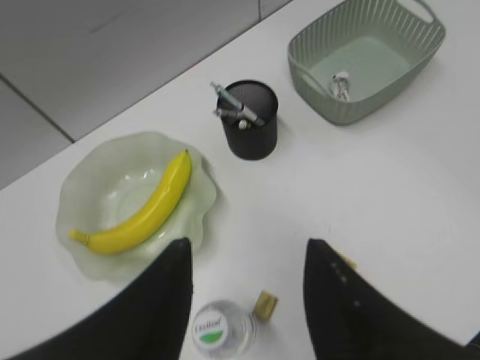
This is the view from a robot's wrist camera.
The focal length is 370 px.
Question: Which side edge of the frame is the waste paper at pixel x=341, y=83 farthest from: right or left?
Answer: left

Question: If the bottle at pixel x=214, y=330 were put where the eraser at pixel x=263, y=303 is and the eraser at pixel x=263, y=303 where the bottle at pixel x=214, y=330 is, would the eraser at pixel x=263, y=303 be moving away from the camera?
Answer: no

